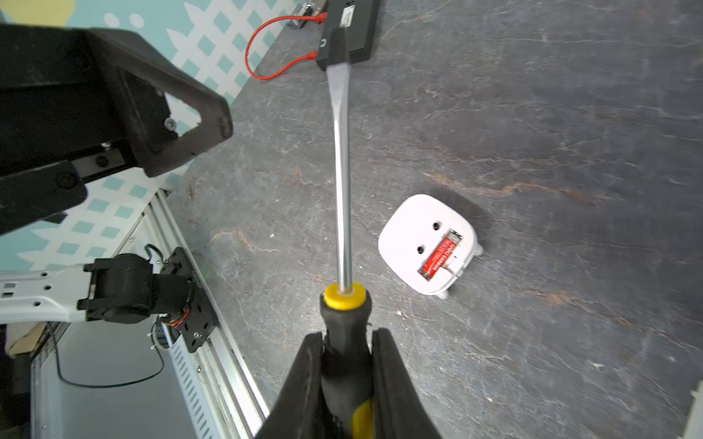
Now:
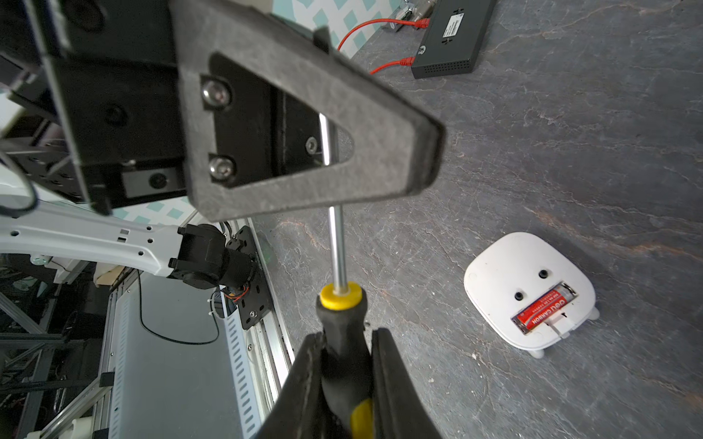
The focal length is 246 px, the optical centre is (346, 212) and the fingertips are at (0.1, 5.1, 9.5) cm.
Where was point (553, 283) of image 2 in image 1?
[444, 232]
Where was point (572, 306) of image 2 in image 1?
[460, 248]
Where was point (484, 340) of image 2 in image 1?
[405, 297]
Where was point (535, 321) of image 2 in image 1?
[435, 267]
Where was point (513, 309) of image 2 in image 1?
[418, 262]
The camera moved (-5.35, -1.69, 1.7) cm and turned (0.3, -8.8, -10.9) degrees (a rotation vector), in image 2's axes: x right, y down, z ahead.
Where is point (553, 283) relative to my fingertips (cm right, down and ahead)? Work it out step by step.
In image 1: (444, 232)
Lens distortion: small
Without the rotation = (444, 232) rotated by (-0.3, 8.8, 10.9) degrees = (485, 258)
Parallax in x = 485 - 553 = -68 px
Pixels from centre = 485 - 346 = 139 px
Depth = (focal length × move right - pixels from centre × move ahead) / parallax = (246 × (-5.35) - 139 × 1.7) / (-68) = (-1316.1 - 236.3) / (-68) = -1552.4 / (-68) = 22.8 cm
Right of the camera ≈ 19.2 cm
Down from the camera ≈ 6.2 cm
Offset = (right, down, depth) - fingertips = (19.2, 6.2, 22.8) - (0.1, 5.1, 9.5) = (19.1, 1.1, 13.3) cm
Between the fingers? no
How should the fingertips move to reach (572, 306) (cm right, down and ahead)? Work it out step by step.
In image 1: (460, 248)
Lens distortion: small
Without the rotation = (460, 248) rotated by (-0.3, 8.8, 10.9) degrees = (500, 279)
Parallax in x = 500 - 572 = -72 px
Pixels from centre = 500 - 346 = 154 px
Depth = (focal length × move right - pixels from centre × move ahead) / parallax = (246 × (-5.35) - 154 × 1.7) / (-72) = (-1316.1 - 261.8) / (-72) = -1577.9 / (-72) = 21.9 cm
Right of the camera ≈ 20.2 cm
Down from the camera ≈ 7.9 cm
Offset = (right, down, depth) - fingertips = (20.2, 7.9, 21.9) - (0.1, 5.1, 9.5) = (20.1, 2.8, 12.4) cm
Between the fingers? no
